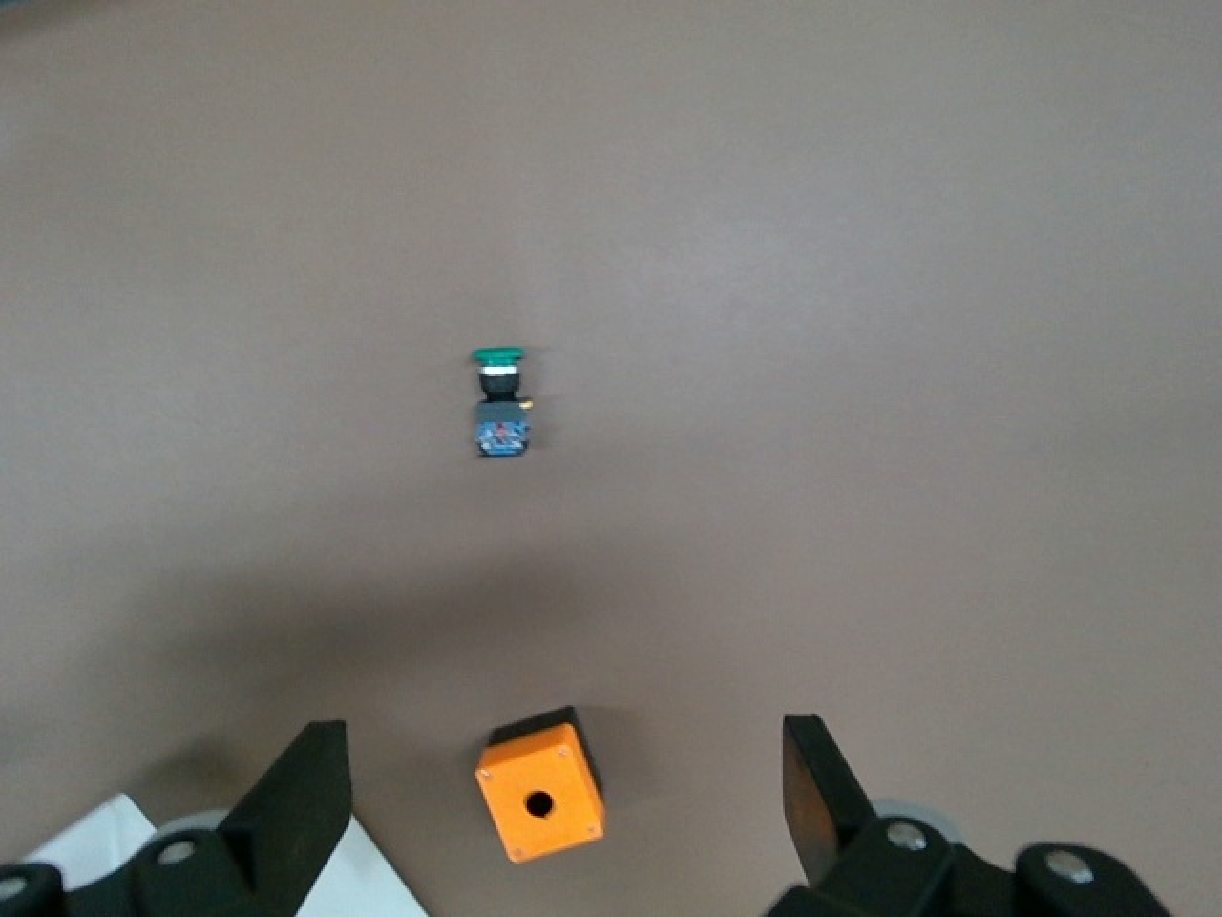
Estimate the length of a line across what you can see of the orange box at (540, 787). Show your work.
Actual size: about 9.8 cm
Opposite edges: (519, 722), (561, 849)
Apparent size = sqrt((561 - 519)^2 + (849 - 722)^2) = 134 px
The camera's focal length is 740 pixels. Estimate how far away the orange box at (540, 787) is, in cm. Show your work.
Depth = focal length * actual size / apparent size = 740 * 9.8 / 134 = 54.1 cm
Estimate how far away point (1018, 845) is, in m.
0.604
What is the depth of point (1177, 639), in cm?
57.6
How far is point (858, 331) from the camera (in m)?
0.548
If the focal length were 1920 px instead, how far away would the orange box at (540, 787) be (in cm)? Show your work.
Depth = focal length * actual size / apparent size = 1920 * 9.8 / 134 = 140.4 cm
